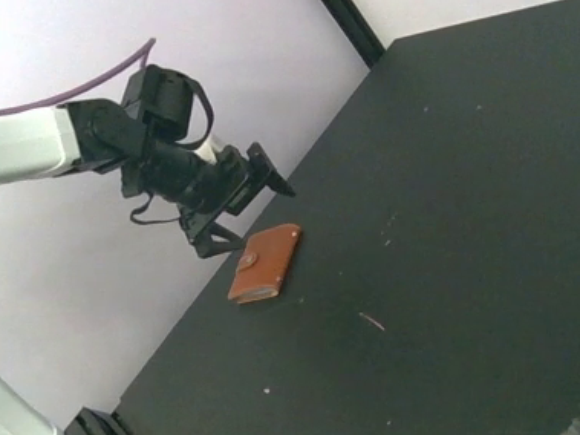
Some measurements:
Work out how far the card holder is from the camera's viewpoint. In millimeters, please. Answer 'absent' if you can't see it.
That's 747 millimeters.
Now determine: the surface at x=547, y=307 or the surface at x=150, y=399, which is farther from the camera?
The surface at x=150, y=399 is more distant.
